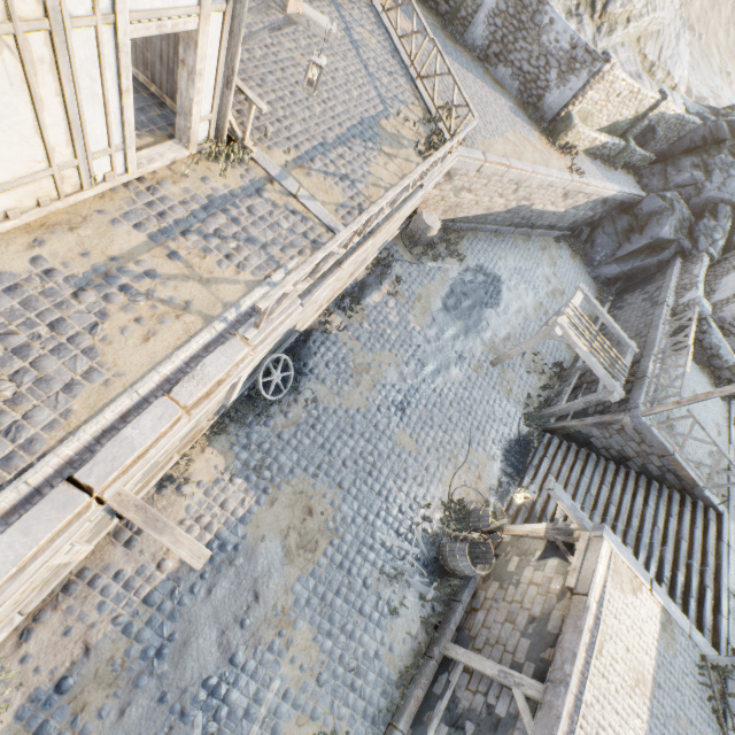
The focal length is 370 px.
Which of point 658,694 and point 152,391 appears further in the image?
point 658,694

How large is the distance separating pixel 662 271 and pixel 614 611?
62.2 feet

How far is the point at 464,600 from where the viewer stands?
9.35 metres

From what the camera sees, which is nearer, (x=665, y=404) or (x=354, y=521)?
(x=354, y=521)

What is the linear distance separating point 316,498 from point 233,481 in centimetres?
201

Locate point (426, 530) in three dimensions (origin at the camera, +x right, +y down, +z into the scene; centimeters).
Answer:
(162, 445, 1005)

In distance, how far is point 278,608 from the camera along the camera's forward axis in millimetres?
7746

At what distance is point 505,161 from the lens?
13.7 m

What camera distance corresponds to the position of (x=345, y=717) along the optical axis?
7.54 m

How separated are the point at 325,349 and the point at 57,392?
22.1ft

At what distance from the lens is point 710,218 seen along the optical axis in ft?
63.3

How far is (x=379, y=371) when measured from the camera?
11.4 m

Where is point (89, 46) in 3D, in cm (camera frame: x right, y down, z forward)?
(-336, -388, 444)

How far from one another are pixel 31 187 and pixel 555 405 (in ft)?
49.7

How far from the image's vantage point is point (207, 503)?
789 centimetres

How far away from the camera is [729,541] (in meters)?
10.7

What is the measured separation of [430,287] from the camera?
14.2 metres

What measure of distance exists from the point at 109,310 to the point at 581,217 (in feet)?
75.0

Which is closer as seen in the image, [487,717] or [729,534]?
[487,717]

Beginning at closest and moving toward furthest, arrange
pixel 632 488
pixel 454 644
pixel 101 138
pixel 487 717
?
pixel 101 138 < pixel 487 717 < pixel 454 644 < pixel 632 488

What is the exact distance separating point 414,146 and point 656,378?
1091 cm

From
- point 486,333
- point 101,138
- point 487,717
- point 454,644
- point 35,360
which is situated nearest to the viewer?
point 35,360

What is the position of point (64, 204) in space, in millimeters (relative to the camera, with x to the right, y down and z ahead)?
(-4664, -2505, 5664)
